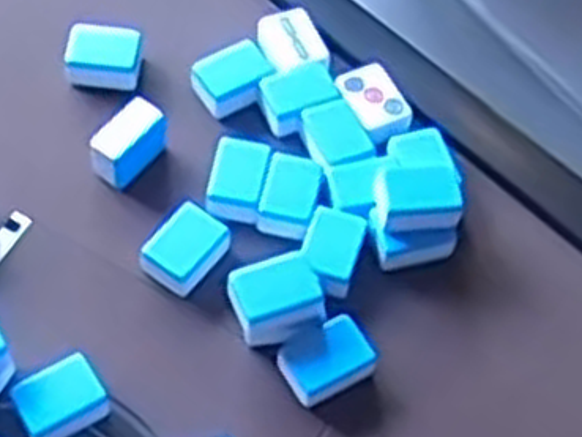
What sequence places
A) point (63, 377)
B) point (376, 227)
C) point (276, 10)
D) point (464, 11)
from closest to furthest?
point (63, 377), point (376, 227), point (276, 10), point (464, 11)

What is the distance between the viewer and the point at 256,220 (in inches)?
31.97

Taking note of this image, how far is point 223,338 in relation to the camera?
0.782 m

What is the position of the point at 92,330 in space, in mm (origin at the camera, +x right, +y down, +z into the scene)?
(-134, 75, 771)

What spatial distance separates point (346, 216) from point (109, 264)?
0.169 meters

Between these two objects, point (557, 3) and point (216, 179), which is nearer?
point (216, 179)

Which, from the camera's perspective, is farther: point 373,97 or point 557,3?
point 557,3

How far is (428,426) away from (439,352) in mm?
56

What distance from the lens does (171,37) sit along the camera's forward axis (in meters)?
0.927

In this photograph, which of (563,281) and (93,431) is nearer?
(93,431)

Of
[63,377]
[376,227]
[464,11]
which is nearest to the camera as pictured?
[63,377]

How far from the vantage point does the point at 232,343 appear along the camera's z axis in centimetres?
78.0

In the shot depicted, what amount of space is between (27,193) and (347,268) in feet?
0.797

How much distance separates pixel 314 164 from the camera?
0.837m

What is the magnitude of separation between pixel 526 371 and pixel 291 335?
0.526 feet

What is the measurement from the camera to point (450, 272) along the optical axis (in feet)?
2.679

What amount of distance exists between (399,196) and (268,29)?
7.38 inches

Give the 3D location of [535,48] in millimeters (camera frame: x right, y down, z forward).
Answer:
(280, -195, 1358)

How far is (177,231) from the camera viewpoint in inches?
31.43

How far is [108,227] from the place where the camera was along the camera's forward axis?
0.827 meters

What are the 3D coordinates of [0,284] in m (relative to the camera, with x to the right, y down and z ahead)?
(-0.201, 0.046, 0.793)

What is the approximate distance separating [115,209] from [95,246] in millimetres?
37

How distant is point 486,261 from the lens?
32.51 inches
